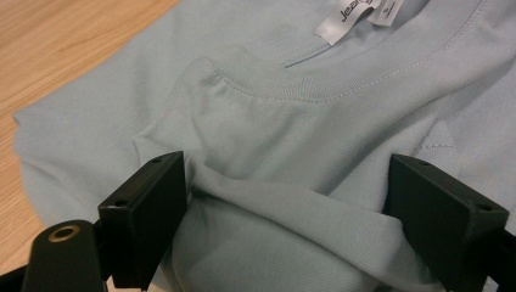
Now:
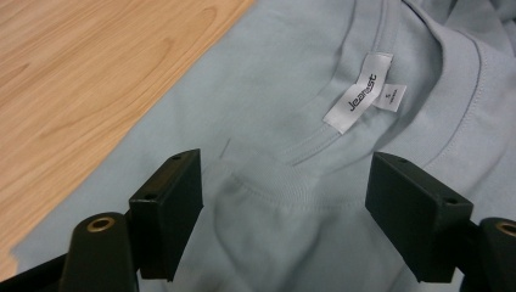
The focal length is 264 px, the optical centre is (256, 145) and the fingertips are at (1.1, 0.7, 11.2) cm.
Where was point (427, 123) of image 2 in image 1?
[424, 24]
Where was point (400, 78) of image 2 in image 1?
out of view
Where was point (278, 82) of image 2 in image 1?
[274, 1]
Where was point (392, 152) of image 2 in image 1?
[379, 51]
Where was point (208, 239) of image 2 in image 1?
[185, 125]
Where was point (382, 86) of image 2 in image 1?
[382, 1]
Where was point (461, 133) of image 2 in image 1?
[458, 40]
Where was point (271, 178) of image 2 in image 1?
[251, 75]
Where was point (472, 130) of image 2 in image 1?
[471, 39]
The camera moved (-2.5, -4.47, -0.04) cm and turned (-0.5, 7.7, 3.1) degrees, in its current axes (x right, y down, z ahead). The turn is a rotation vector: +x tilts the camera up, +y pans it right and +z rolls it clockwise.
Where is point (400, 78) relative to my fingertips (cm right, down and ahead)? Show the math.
In image 1: out of view, so can't triangulate
Estimated depth: about 14.3 cm
Right of the camera = (x - centre x) * depth / focal length = (400 - 256) * 14.3 / 264 = 7.8 cm
Down from the camera = (y - centre y) * depth / focal length = (78 - 145) * 14.3 / 264 = -3.6 cm
Offset = (right, down, depth) - fingertips = (7.8, -3.6, 14.3) - (1.1, 0.7, 11.2) = (6.7, -4.3, 3.1) cm
Between the fingers? no
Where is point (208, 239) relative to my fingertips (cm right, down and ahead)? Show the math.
In image 1: (185, 125)
Lens distortion: small
With the camera's turn undone = (185, 125) rotated by (0.5, -7.7, -3.1) degrees = (144, 127)
Parallax in y = 127 - 239 = -112 px
Pixels from centre = 127 - 145 = -18 px
Depth = (focal length * move down - pixels from centre * move ahead) / parallax = (264 * (-4.47) - (-18) * (-0.04)) / (-112) = (-1180.08 - 0.72) / (-112) = -1180.8 / (-112) = 10.5 cm
Right of the camera = (x - centre x) * depth / focal length = (208 - 256) * 10.5 / 264 = -1.9 cm
Down from the camera = (y - centre y) * depth / focal length = (239 - 145) * 10.5 / 264 = 3.7 cm
Offset = (right, down, depth) - fingertips = (-1.9, 3.7, 10.5) - (1.1, 0.7, 11.2) = (-3.0, 3.0, -0.7) cm
Between the fingers? no
